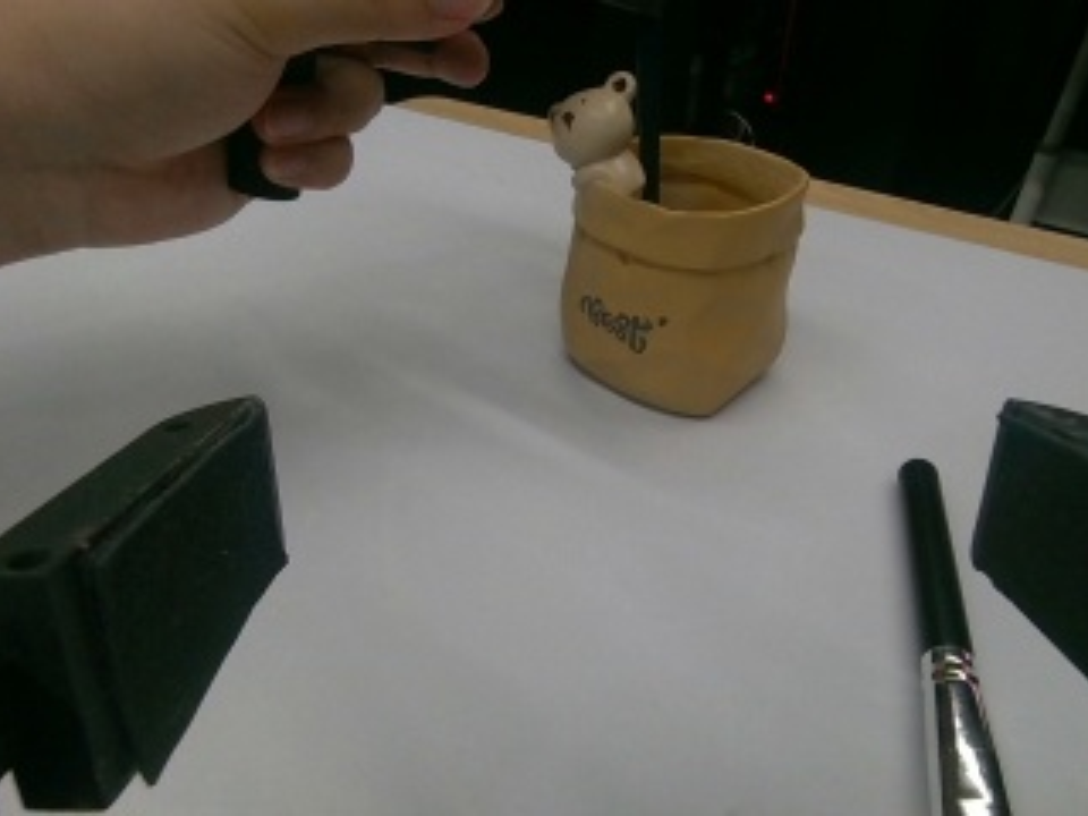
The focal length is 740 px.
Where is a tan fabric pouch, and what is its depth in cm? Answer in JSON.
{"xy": [681, 263], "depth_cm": 22.8}
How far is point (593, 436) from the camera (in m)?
0.26
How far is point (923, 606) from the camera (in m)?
0.19
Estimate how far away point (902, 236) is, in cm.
38.4
